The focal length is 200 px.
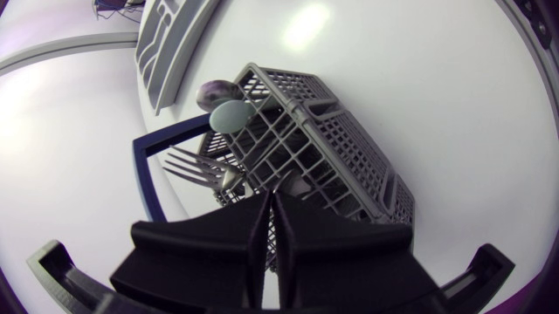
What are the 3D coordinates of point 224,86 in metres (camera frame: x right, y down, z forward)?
(-0.036, -0.044, 0.148)

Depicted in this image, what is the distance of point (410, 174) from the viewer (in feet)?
0.631

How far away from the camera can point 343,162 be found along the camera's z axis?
12.7cm

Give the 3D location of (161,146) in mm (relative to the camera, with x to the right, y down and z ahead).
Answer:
(-84, 3, 135)

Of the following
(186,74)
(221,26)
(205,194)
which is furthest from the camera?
(205,194)

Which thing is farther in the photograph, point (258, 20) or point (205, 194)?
point (205, 194)

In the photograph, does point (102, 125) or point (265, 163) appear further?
point (102, 125)

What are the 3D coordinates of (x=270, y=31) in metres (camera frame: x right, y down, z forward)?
(-0.002, -0.165, 0.262)

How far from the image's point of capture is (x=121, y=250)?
40.7cm

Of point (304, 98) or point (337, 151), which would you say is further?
point (304, 98)

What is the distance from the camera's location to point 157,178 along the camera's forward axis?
63.2cm

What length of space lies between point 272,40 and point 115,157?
68.1 cm

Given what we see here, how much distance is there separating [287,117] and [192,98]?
0.345 metres

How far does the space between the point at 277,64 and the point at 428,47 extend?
20.4 centimetres

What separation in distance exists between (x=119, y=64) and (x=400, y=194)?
124.1 cm

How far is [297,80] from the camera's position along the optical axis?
182 mm

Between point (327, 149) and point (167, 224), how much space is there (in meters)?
0.105

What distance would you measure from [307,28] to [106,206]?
0.721 metres

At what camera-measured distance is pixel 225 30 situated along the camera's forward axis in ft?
1.029

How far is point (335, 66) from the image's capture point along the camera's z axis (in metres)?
0.221

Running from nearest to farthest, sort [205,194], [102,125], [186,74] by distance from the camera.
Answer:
[186,74] < [205,194] < [102,125]

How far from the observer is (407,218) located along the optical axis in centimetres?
14.5

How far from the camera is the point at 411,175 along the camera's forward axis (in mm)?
192
